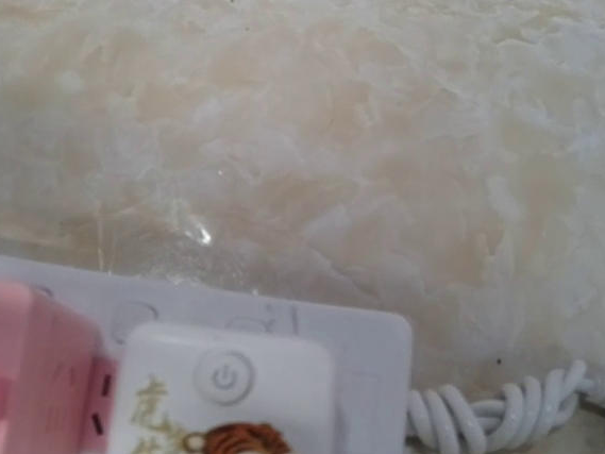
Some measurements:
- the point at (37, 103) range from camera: 10.2 inches
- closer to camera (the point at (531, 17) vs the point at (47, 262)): the point at (47, 262)
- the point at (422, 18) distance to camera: 11.6 inches
